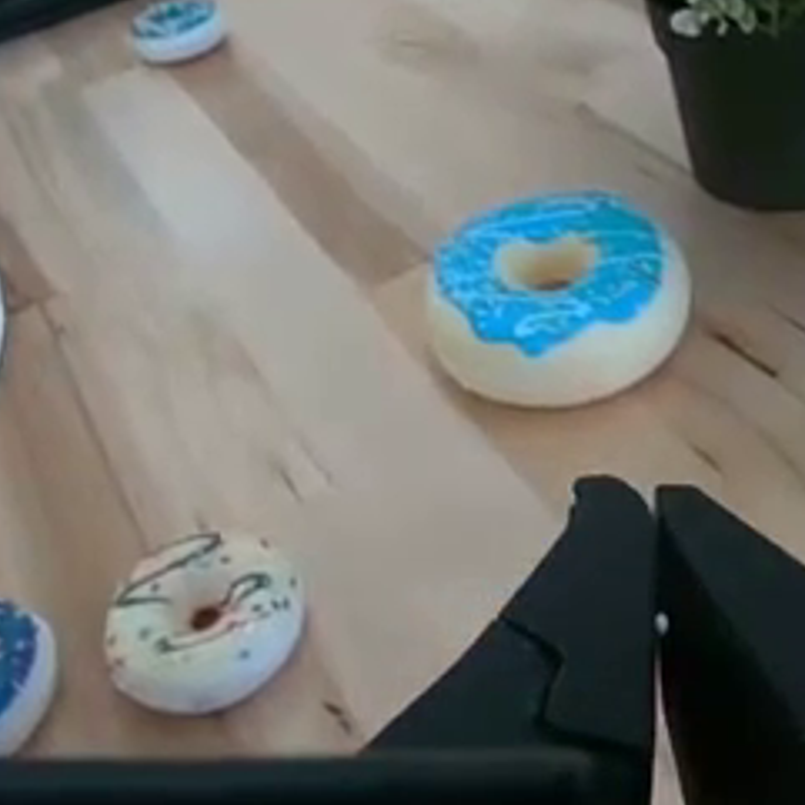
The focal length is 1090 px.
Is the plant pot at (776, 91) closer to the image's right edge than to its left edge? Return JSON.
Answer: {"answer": "yes"}
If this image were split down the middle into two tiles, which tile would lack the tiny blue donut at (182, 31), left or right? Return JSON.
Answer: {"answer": "right"}
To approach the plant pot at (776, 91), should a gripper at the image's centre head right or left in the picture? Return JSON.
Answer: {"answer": "right"}
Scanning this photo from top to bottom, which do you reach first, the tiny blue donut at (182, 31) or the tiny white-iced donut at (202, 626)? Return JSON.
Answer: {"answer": "the tiny blue donut"}
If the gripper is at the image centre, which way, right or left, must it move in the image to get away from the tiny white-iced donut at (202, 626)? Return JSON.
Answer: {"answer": "right"}
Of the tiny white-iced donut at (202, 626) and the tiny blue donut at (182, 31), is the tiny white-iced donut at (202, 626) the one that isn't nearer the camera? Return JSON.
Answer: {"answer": "no"}
